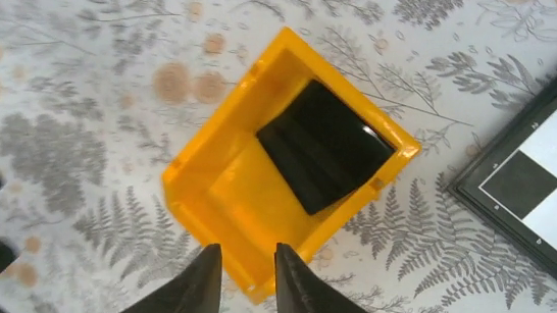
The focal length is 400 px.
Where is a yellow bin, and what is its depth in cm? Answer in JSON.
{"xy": [226, 192], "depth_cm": 36.8}
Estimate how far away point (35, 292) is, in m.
0.46
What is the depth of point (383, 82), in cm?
31.7
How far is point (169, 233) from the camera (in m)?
0.40
